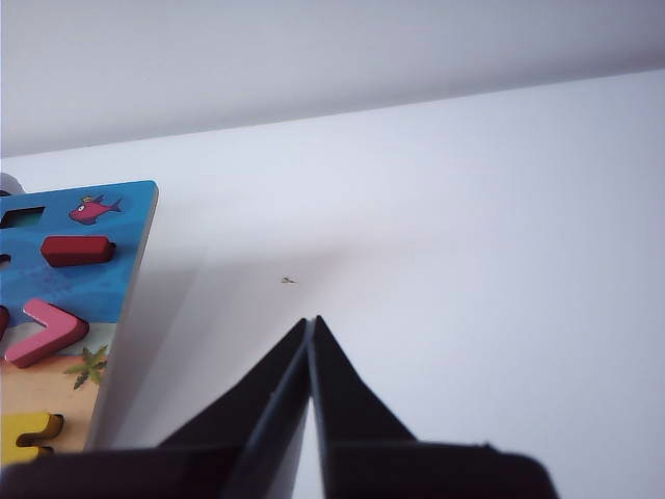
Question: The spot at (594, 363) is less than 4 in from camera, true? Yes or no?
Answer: no

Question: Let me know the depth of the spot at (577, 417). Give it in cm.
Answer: around 19.5 cm

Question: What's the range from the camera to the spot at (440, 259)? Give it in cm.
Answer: around 29.2 cm

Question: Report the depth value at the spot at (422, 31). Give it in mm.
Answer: around 499 mm

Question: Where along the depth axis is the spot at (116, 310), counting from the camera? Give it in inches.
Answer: around 9.1 in

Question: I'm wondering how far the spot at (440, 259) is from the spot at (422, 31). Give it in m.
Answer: around 0.314 m

